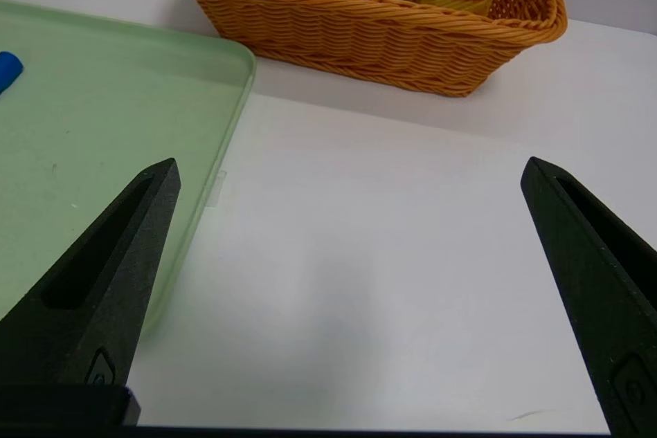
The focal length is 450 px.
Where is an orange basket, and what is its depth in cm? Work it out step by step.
Position in the image: (354, 32)
Edge pixels: (209, 17), (565, 17)
Span in pixels = 565 - 209 = 356 px
Real span ~ 26.2 cm
Depth = focal length * real span / span in pixels = 450 * 26.2 / 356 = 33.1 cm
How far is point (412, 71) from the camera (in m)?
0.36
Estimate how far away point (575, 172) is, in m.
0.34
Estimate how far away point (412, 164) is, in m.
0.33
